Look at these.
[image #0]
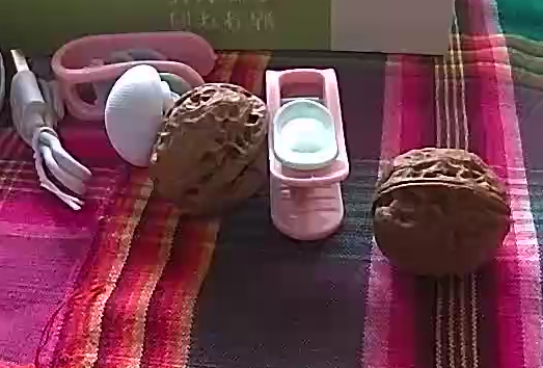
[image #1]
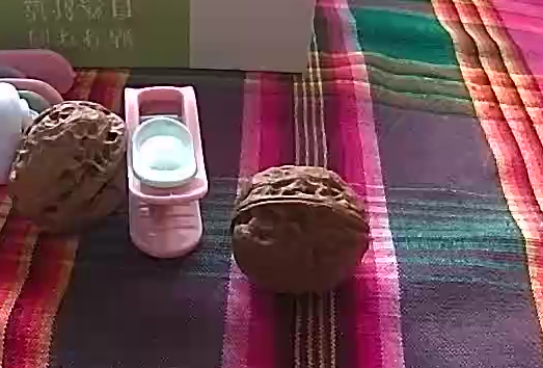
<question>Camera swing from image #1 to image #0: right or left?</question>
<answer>left</answer>
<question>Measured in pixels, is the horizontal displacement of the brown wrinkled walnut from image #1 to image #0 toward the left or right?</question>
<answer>right</answer>
